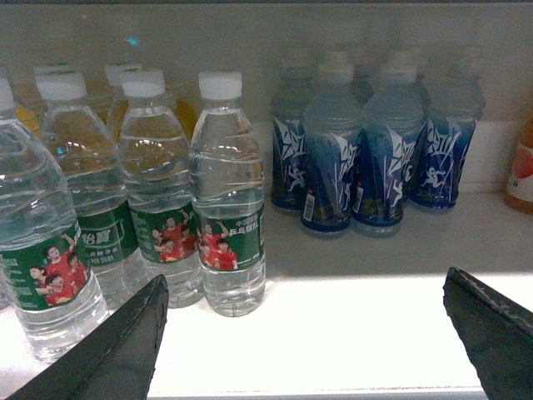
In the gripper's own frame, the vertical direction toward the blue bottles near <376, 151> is down.
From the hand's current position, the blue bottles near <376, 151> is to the right.
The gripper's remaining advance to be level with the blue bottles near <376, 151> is 30.1cm.
